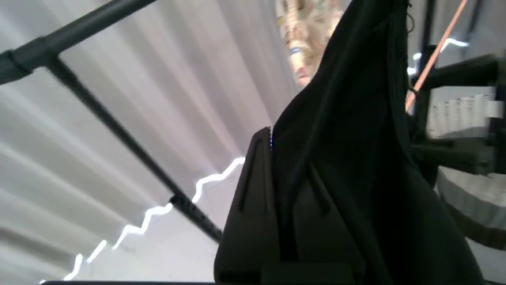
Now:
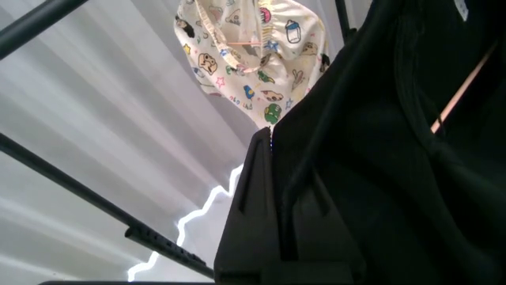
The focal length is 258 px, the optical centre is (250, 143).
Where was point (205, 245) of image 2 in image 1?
[218, 207]
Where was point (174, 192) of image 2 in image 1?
[200, 153]
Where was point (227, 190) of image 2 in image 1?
hidden
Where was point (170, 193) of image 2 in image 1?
[196, 153]
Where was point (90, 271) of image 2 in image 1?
[113, 205]
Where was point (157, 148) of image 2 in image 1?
[195, 109]
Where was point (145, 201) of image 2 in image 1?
[172, 155]
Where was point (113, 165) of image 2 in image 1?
[152, 116]
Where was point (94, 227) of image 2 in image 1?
[124, 168]
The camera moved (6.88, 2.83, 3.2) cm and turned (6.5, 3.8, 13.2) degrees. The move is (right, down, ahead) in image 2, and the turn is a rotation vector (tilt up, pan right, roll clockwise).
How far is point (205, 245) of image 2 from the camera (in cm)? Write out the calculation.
Match in image 1: (218, 207)
Lens distortion: small
Without the rotation = (218, 207) rotated by (-6.5, -3.8, -13.2) degrees = (219, 248)
Parallax in x = 219 − 205 = 14 px
Pixels from centre = 219 − 250 = -31 px
Depth = (focal length × move right − pixels from centre × move ahead) ÷ parallax = (258 × 6.88 − (-31) × 3.2) ÷ 14 = (1775.04 − (-99.2)) ÷ 14 = 1874.24 ÷ 14 = 133.9 cm
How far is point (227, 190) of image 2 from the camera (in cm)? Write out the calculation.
Match in image 1: hidden, so can't triangulate
Estimated depth ≈ 151.8 cm
